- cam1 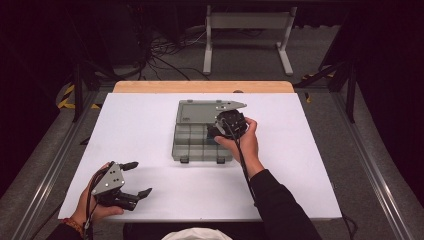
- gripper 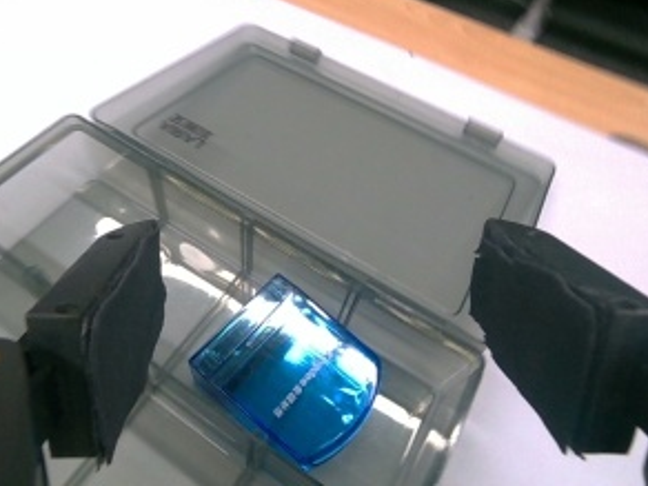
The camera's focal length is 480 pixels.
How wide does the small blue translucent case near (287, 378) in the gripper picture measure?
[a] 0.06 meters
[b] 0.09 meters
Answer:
a
